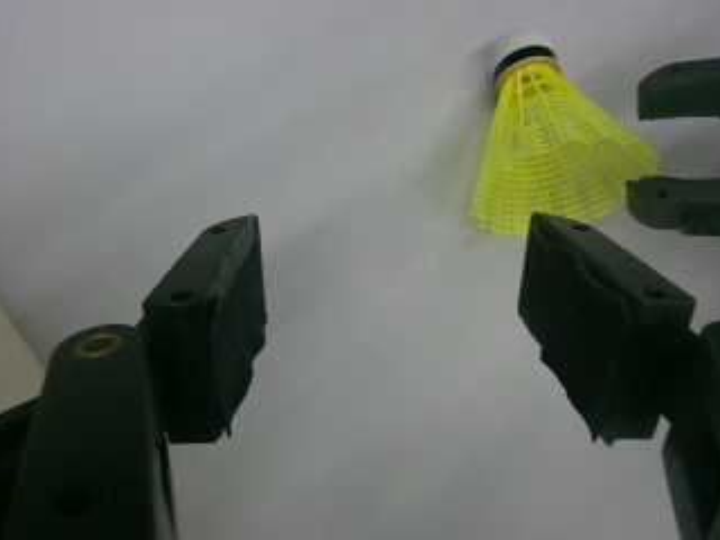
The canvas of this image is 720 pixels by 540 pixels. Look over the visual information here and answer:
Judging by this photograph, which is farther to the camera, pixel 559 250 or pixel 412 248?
pixel 412 248

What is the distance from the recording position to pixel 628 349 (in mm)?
75

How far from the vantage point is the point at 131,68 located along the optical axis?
0.656 feet

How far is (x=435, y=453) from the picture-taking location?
0.637 ft

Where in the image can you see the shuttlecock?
(552,158)

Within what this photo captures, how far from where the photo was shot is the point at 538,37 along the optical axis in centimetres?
20.1

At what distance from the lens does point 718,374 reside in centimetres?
6.5

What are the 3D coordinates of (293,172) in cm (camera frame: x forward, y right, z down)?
(20.3, -2.7, -4.1)

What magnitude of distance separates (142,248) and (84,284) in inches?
0.99

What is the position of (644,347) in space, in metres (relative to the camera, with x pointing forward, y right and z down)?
(0.075, 0.044, 0.012)

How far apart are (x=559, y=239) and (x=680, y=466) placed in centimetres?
4.4

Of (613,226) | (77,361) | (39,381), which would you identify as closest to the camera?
(77,361)

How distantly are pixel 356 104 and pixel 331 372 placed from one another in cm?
11.3

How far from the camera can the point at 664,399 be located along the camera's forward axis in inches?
3.01

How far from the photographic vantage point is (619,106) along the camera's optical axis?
22.8 cm

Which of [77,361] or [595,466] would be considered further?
[595,466]

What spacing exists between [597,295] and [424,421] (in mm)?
129

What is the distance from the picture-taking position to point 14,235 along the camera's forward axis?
18.5 centimetres
